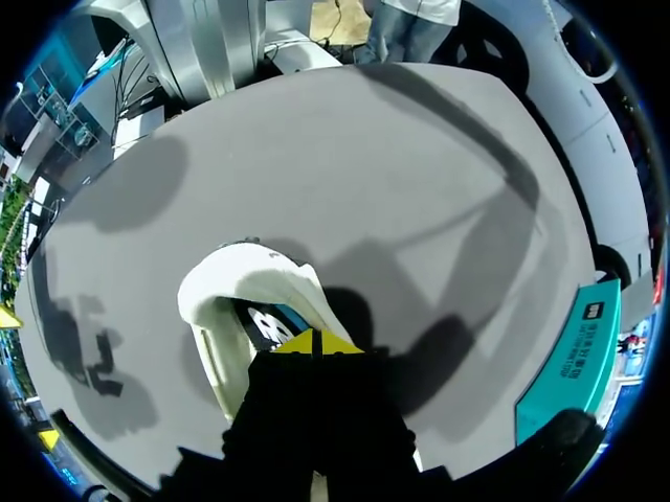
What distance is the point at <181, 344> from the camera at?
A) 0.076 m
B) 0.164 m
B
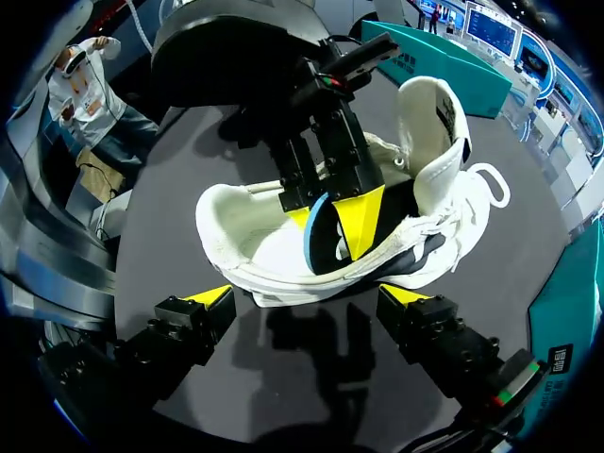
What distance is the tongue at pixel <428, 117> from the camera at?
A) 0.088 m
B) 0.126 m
A
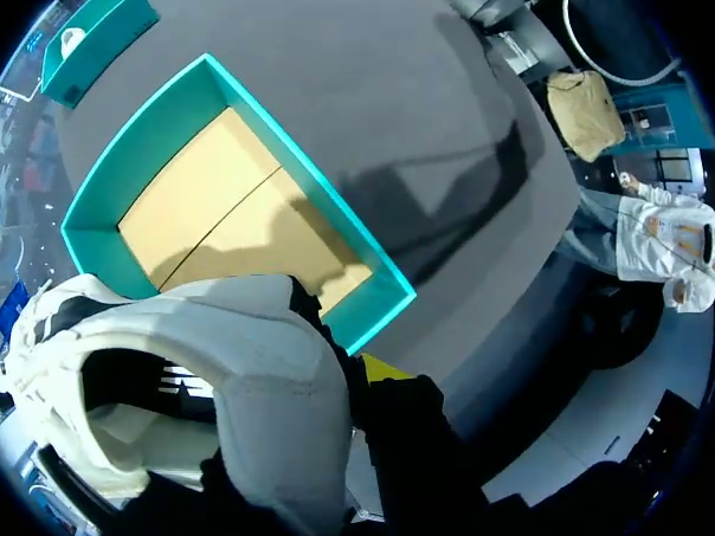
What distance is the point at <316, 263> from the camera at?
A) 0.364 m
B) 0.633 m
A
